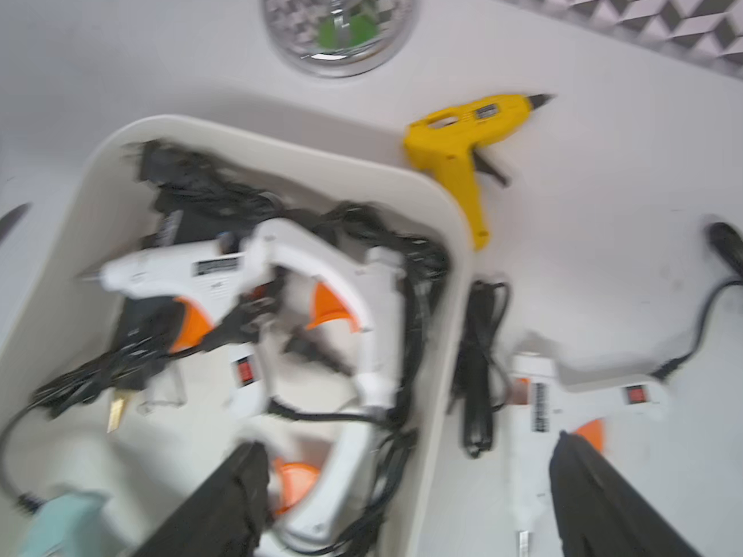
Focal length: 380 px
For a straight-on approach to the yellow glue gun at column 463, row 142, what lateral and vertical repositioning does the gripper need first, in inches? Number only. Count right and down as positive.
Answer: [3, 0]
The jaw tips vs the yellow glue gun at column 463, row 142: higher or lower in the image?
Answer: lower
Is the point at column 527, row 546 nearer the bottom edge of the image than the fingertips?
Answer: yes
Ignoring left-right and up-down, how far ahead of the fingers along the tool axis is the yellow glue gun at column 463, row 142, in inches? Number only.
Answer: 10
